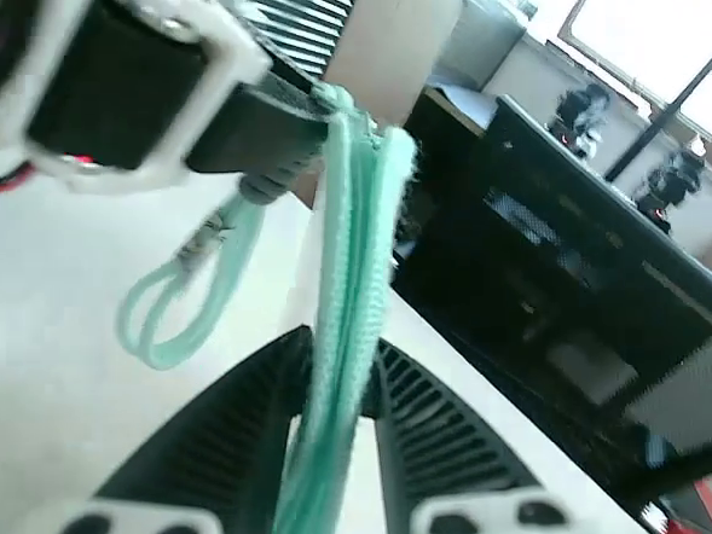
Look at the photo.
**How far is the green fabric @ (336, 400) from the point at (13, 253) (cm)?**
~26.9 centimetres

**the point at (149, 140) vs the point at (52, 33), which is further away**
The point at (149, 140) is further.

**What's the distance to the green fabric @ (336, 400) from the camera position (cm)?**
Looks like 11.5 centimetres.

